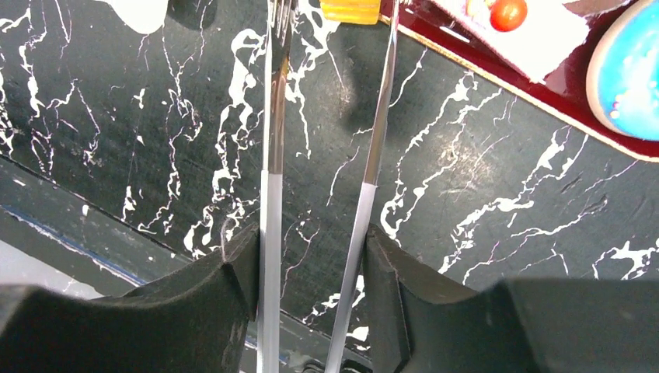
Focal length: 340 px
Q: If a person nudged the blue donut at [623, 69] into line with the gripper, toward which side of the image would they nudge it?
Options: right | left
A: left
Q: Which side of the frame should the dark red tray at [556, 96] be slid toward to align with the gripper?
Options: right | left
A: left
